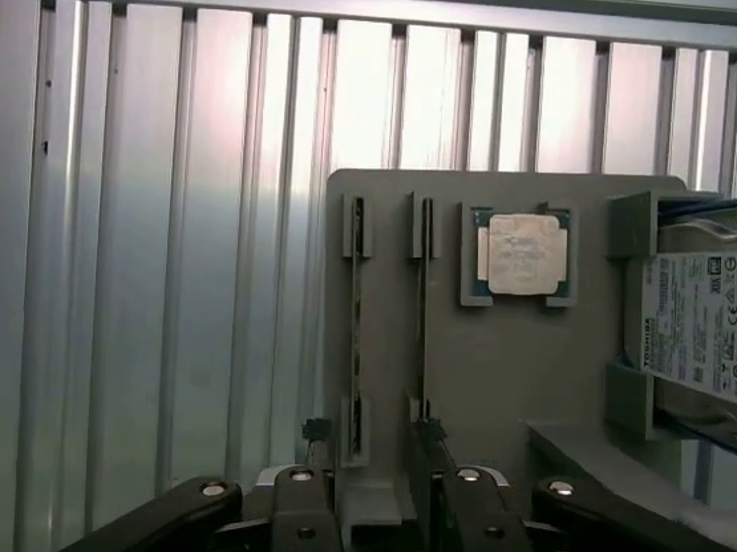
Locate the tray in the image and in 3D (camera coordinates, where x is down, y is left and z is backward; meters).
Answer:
(389,293), at (0.010, -0.012, -0.291)

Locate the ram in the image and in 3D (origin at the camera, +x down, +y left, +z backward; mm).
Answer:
[356, 336], at (33, 7, -286)

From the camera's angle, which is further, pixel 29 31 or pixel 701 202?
pixel 29 31

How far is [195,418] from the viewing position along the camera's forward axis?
0.956 feet

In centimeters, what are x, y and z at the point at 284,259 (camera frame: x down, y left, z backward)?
(-0.9, 4.8, -29.5)

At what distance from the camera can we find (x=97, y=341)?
0.943 ft

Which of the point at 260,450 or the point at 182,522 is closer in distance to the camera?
the point at 182,522

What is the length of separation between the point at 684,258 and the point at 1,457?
0.372 m

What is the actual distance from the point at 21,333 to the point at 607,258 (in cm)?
33.3

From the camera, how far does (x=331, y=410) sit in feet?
0.956

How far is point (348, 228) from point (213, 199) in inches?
3.20

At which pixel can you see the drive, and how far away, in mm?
[708,336], 230 mm

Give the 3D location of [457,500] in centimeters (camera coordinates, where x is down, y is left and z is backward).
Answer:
(4.2, -1.6, -9.7)

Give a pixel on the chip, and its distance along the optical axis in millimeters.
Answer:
(525, 255), 284 millimeters

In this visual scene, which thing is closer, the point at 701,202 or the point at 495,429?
the point at 701,202

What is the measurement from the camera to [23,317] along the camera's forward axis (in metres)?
0.284

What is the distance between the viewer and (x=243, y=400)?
293 mm

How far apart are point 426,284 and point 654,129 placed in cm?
16.7

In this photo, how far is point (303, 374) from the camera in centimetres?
29.6

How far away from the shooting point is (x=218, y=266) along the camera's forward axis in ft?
0.958

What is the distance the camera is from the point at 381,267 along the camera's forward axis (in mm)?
291
